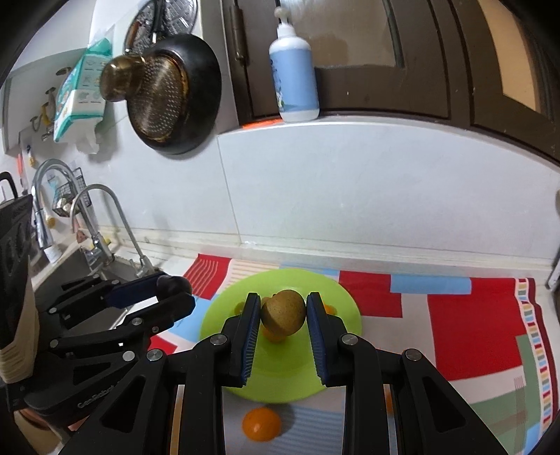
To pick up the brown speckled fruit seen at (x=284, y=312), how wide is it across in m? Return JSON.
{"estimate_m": 0.026}
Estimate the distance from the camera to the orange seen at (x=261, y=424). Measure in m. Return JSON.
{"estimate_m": 0.148}
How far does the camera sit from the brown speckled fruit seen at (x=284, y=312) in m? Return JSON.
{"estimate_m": 0.111}
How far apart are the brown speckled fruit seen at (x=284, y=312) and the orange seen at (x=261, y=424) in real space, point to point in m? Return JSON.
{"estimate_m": 0.142}
